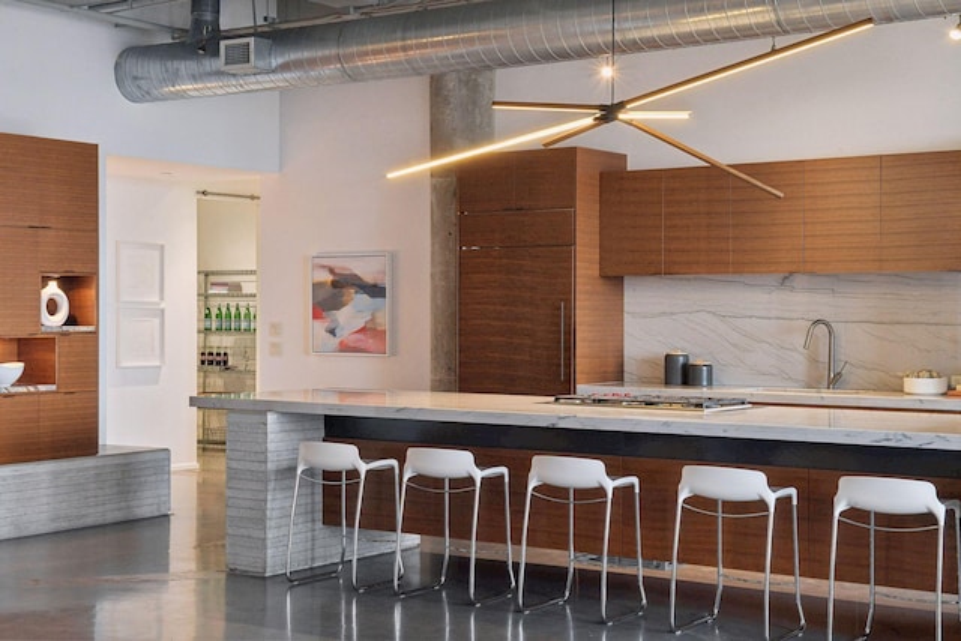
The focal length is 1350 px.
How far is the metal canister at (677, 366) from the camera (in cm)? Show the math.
Endpoints: (676, 351), (676, 386)
Physical size ≈ 23.4 cm
Apparent size = 386 - 351 = 35 px
Distance from the camera = focal length × physical size / apparent size = 1350 × 23.4 / 35 = 902.6 cm
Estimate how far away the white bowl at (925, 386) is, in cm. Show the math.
Endpoints: (902, 386), (947, 386)
Physical size ≈ 27.0 cm
Apparent size = 947 - 902 = 45 px
Distance from the camera = focal length × physical size / apparent size = 1350 × 27.0 / 45 = 810.0 cm
